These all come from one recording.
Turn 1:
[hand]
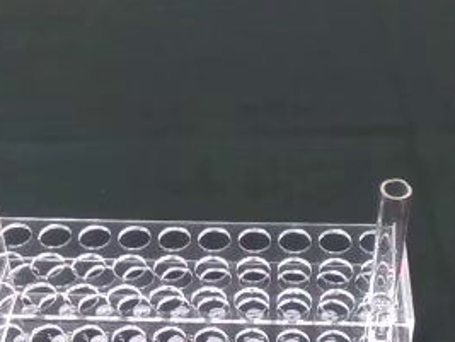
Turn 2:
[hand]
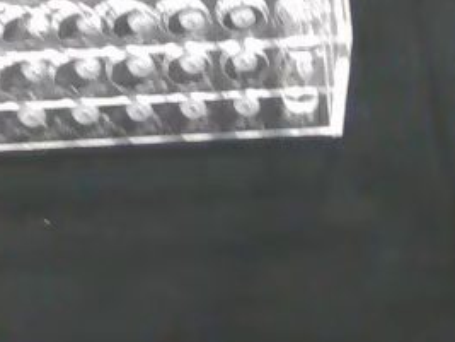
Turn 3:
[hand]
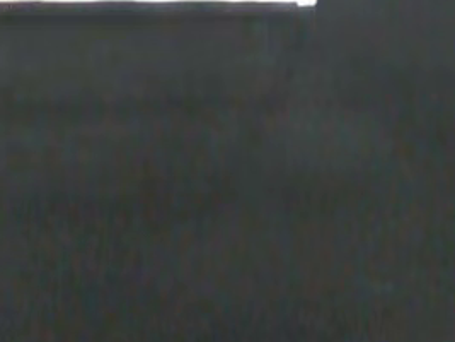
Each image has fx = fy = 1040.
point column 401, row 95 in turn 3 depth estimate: 10.1 inches
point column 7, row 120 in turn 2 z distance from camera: 18.0 inches
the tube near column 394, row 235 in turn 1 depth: 22.7 inches
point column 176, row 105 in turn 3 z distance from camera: 10.0 inches
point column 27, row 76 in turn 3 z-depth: 10.0 inches
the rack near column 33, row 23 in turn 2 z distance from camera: 17.8 inches
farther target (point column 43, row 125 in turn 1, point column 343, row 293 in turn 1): point column 43, row 125 in turn 1
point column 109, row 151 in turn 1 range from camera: 31.2 inches
